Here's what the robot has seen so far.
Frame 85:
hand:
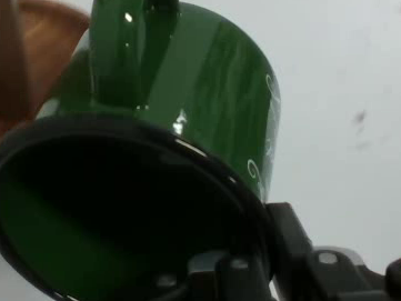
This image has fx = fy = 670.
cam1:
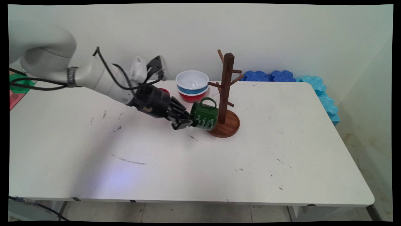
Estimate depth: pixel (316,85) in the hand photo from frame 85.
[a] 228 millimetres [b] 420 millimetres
[b] 420 millimetres
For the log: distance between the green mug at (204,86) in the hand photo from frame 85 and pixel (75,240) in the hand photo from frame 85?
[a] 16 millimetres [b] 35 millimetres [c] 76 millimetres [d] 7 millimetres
[c] 76 millimetres
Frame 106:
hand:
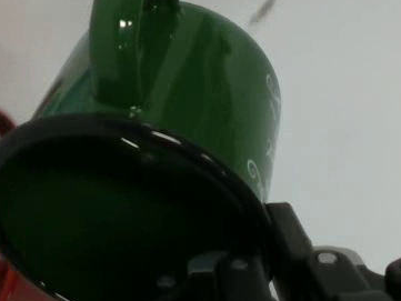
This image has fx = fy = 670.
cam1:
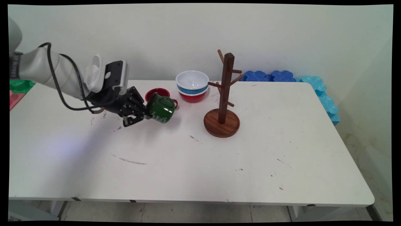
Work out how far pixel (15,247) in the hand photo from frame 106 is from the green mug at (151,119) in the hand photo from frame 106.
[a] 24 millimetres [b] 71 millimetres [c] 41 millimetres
[b] 71 millimetres
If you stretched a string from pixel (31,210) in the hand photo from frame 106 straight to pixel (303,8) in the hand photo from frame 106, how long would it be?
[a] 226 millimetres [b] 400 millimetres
[a] 226 millimetres
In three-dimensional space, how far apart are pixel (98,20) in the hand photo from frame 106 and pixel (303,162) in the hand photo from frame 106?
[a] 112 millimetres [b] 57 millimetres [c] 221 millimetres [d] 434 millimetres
[c] 221 millimetres
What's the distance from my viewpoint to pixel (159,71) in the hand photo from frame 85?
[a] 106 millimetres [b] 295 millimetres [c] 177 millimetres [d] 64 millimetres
[c] 177 millimetres
